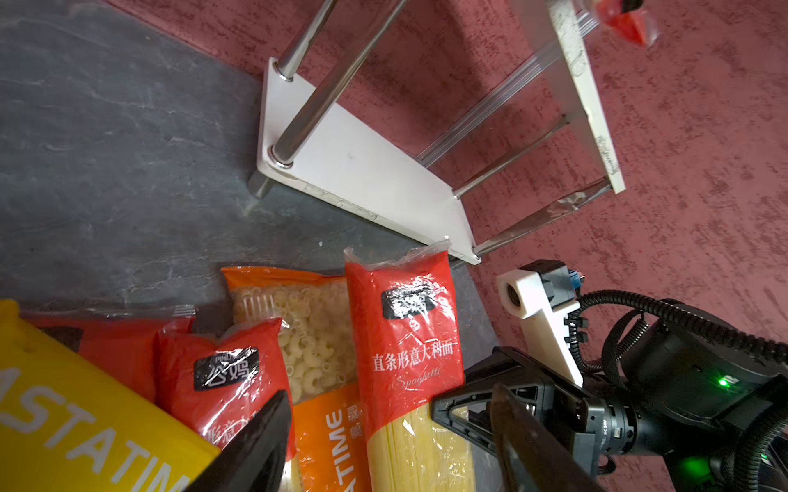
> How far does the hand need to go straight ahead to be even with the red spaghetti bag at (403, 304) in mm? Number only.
100
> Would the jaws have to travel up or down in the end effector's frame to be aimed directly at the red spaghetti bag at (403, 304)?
down
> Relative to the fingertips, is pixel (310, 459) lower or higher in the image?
lower
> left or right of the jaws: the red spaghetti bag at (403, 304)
right
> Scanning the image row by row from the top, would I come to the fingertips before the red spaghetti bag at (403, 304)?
no
